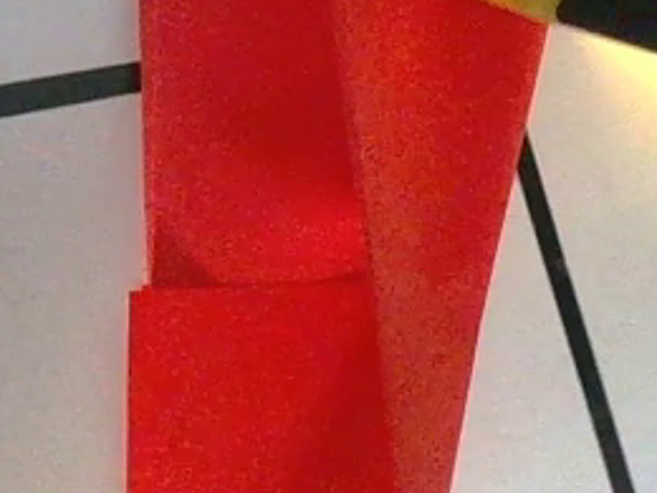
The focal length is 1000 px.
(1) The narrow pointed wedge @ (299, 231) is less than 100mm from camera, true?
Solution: No
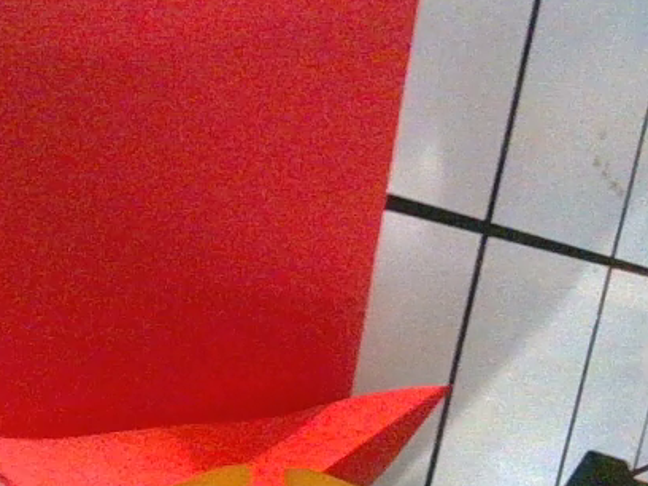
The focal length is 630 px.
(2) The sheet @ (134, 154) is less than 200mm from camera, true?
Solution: Yes
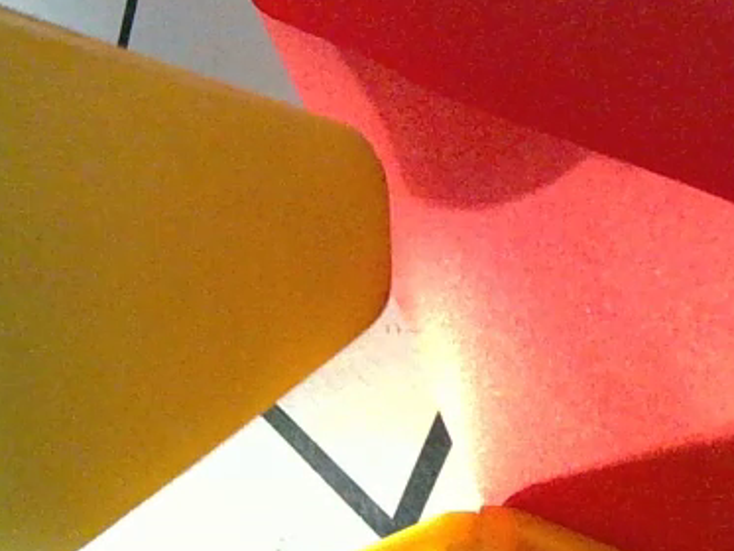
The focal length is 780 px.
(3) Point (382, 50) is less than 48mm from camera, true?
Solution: No
